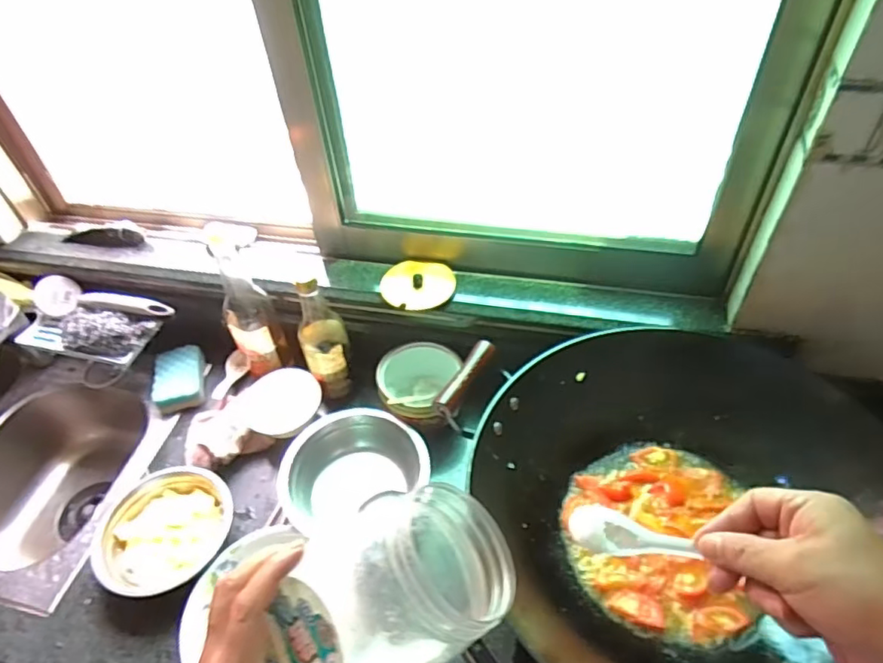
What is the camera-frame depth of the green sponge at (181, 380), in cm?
96.0
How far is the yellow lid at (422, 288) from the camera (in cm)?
85.0
